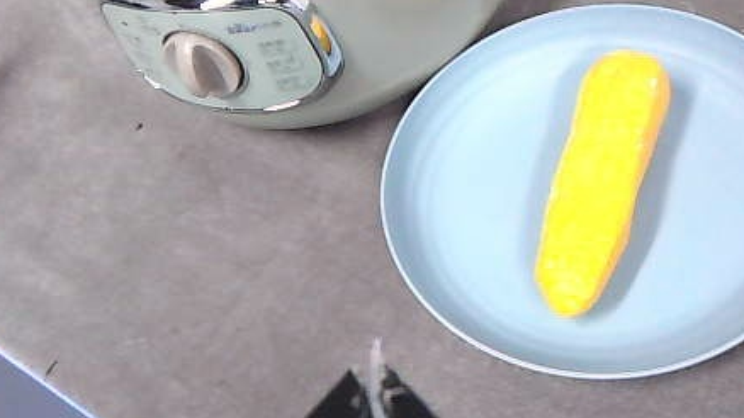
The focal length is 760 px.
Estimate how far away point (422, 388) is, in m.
0.35
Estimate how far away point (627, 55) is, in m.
0.36
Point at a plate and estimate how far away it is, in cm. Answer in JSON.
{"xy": [738, 199], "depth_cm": 35.0}
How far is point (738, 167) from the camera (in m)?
0.36
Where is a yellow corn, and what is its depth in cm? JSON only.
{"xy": [624, 96], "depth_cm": 35.0}
